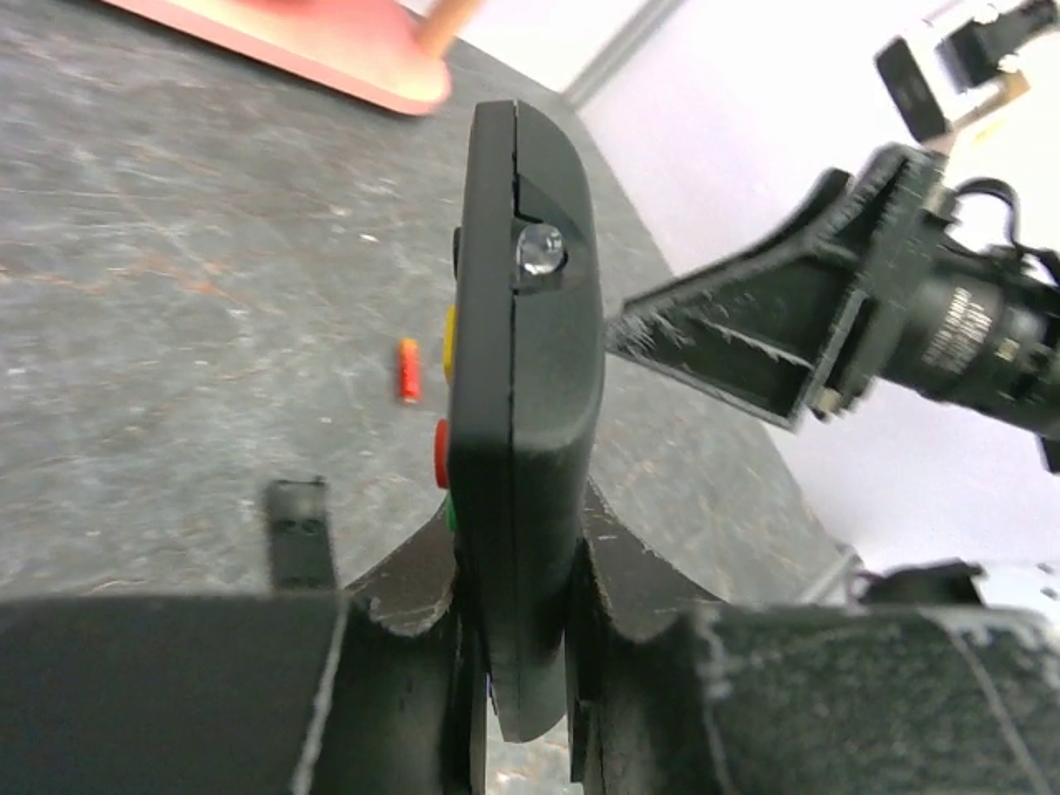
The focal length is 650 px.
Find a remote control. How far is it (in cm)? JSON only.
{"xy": [517, 381], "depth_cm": 5.8}
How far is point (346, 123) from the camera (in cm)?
48.3
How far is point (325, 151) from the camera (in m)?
0.45
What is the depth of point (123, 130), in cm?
33.2
